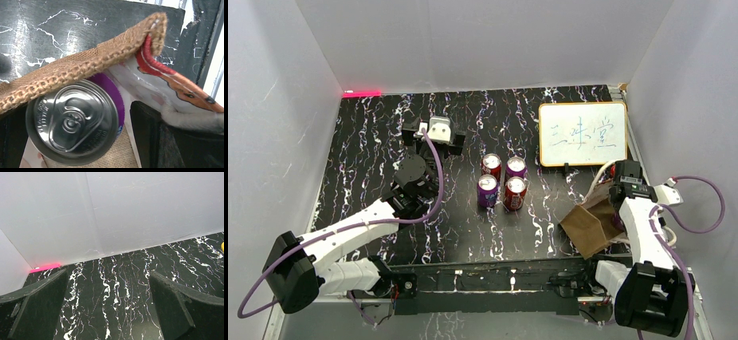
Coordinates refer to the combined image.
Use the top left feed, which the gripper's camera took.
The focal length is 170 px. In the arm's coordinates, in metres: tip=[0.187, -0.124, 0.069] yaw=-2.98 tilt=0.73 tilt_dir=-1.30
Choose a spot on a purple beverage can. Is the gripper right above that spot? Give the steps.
Purple beverage can: pixel (72, 121)
Where the gripper would land: (82, 104)
Error right in the picture ≈ 0.002 m
Error up in the picture ≈ 0.006 m, ignoring height (the point only appears below the landing spot because of the viewpoint)
Picture right, in the arm's axes = (cos(yaw), sin(yaw)) = (cos(-2.98), sin(-2.98)) = (-0.987, -0.161)
Picture up, in the arm's axes = (-sin(yaw), cos(yaw)) = (0.161, -0.987)
Move = error right × picture right + error up × picture up = 0.002 × (-0.987, -0.161) + 0.006 × (0.161, -0.987) = (-0.001, -0.006) m
Target = tip + move = (0.187, -0.124) + (-0.001, -0.006) = (0.186, -0.130) m
Distance to move = √((-0.001)² + (-0.006)²) = 0.006 m
Lined up (within 0.02 m)? 0.006 < 0.02, so yes
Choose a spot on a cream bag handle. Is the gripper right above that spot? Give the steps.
Cream bag handle: pixel (192, 117)
Where the gripper would land: (82, 104)
Error right in the picture ≈ 0.054 m
Error up in the picture ≈ 0.018 m, ignoring height (the point only appears below the landing spot because of the viewpoint)
Picture right, in the arm's axes = (cos(yaw), sin(yaw)) = (cos(-2.98), sin(-2.98)) = (-0.987, -0.161)
Picture up, in the arm's axes = (-sin(yaw), cos(yaw)) = (0.161, -0.987)
Move = error right × picture right + error up × picture up = 0.054 × (-0.987, -0.161) + 0.018 × (0.161, -0.987) = (-0.050, -0.026) m
Target = tip + move = (0.187, -0.124) + (-0.050, -0.026) = (0.137, -0.150) m
Distance to move = √((-0.050)² + (-0.026)²) = 0.056 m
Lined up (within 0.02 m)? 0.056 ≥ 0.02, so no
